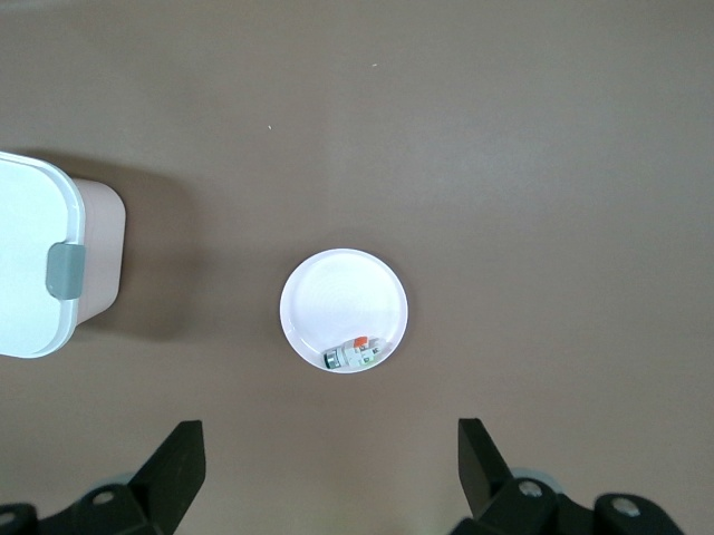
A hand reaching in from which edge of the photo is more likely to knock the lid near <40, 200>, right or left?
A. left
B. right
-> A
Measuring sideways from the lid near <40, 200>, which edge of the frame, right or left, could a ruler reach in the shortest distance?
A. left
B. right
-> A
